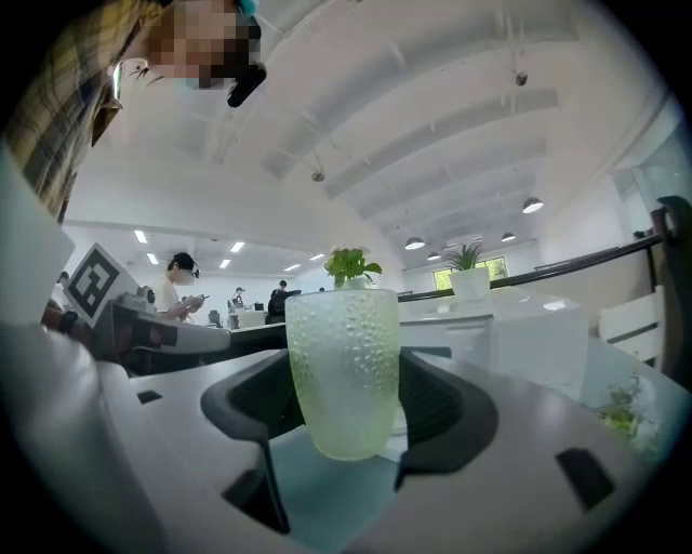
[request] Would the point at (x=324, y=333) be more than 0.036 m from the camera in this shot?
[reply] yes
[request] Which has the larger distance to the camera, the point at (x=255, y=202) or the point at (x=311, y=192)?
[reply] the point at (x=311, y=192)
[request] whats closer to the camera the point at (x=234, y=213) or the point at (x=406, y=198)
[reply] the point at (x=234, y=213)
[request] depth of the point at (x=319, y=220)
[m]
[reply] 3.81 m
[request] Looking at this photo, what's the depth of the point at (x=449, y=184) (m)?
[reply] 3.27 m
